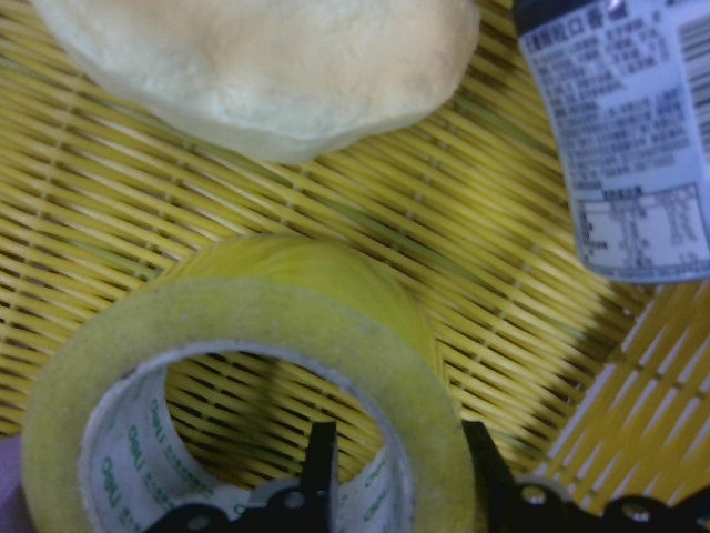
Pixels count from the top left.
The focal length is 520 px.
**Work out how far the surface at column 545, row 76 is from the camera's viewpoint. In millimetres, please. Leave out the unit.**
114

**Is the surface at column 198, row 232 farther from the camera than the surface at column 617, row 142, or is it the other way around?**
surface at column 198, row 232

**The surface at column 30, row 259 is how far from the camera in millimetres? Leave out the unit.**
159

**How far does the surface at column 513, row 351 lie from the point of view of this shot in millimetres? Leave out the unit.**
166

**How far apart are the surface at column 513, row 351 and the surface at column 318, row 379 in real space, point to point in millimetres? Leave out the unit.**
63

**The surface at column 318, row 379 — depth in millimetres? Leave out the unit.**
169

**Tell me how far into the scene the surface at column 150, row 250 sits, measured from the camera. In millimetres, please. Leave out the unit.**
159

